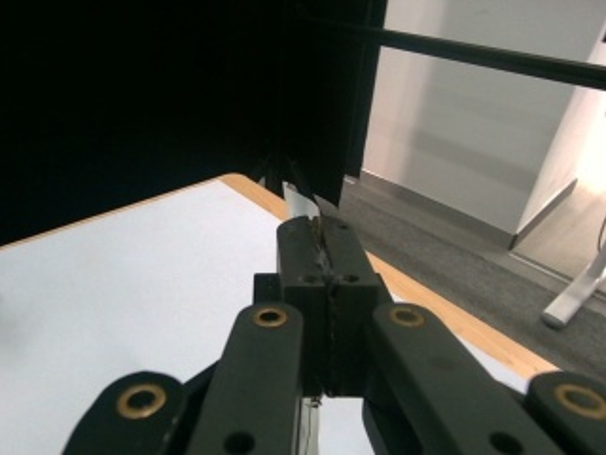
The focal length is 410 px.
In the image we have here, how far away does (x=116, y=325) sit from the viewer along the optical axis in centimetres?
41.1

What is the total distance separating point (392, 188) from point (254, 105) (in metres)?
0.796

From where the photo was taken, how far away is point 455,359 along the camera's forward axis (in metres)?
0.062

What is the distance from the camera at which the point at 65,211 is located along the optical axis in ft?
3.639

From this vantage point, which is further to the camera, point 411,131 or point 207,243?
point 411,131

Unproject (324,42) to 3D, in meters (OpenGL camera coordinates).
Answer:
(0.067, 0.586, -1.309)

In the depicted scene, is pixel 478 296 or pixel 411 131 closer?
pixel 478 296

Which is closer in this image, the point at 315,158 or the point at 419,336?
the point at 419,336

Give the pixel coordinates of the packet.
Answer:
(303, 203)

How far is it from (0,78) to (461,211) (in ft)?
5.288

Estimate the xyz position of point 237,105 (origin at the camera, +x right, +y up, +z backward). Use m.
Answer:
(-0.228, 0.423, -1.414)

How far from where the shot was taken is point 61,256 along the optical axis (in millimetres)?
493

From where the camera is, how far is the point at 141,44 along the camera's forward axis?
1.075 meters

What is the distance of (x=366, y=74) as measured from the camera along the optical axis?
177.1 centimetres

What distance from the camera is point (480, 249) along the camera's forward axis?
5.425 feet

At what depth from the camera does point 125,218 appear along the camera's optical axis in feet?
1.873

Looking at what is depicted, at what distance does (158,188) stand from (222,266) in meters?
0.906

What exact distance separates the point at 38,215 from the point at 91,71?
40.6cm
